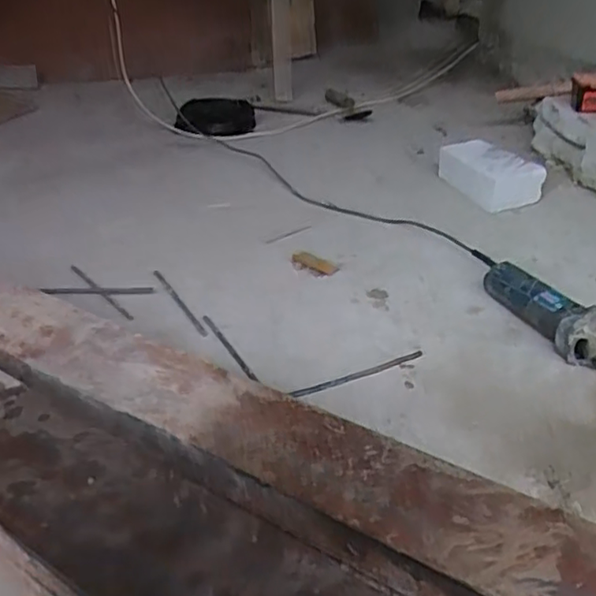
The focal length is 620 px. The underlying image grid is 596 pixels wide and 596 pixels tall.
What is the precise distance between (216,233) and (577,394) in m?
0.722

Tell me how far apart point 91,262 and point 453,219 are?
821mm

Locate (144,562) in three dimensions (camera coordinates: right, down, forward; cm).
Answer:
(-11.5, 19.9, 46.4)

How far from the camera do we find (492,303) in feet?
3.222

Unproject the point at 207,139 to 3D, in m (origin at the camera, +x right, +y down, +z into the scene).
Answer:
(-0.221, -0.389, 1.519)

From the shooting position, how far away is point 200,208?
4.037ft

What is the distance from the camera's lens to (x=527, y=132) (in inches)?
62.53

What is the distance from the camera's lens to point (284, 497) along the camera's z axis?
59.1 centimetres

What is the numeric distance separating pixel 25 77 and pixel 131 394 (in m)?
1.321

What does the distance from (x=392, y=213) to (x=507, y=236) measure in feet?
0.777

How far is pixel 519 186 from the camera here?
3.934 feet

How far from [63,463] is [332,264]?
614mm

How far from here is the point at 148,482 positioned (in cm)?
52.8

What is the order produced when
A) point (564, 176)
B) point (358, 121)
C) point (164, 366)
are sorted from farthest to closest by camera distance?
1. point (358, 121)
2. point (564, 176)
3. point (164, 366)

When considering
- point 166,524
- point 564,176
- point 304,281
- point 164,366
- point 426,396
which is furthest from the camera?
point 564,176

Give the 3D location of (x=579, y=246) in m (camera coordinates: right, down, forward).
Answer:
(0.501, -0.092, 1.119)

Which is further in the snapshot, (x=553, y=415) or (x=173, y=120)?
(x=173, y=120)

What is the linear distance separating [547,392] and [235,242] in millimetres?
631

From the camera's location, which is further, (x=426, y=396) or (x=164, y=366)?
(x=426, y=396)

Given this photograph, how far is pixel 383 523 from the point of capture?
55.8 centimetres

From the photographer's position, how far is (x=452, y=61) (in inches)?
78.34

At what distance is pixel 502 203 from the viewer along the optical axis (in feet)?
3.968

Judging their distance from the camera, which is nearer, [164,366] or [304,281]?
[164,366]
